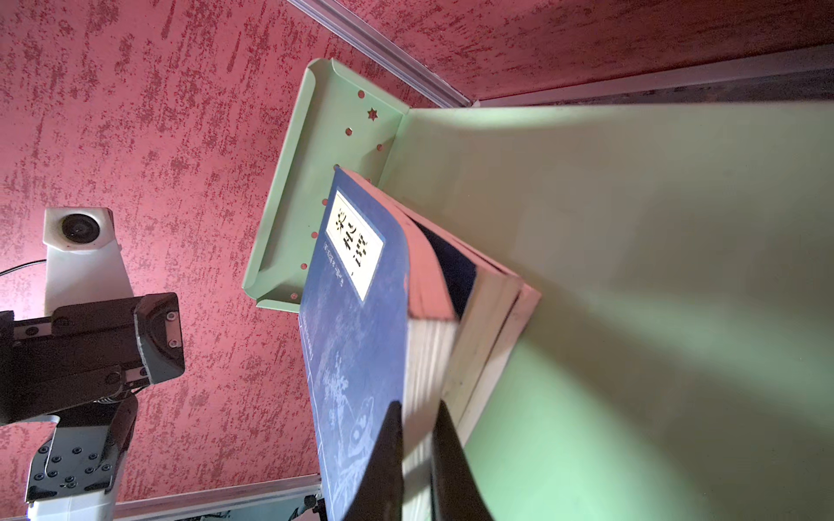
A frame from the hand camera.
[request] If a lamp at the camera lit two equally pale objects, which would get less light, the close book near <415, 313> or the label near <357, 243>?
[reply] the label
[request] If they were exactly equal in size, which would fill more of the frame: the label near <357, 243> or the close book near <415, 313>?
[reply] the close book
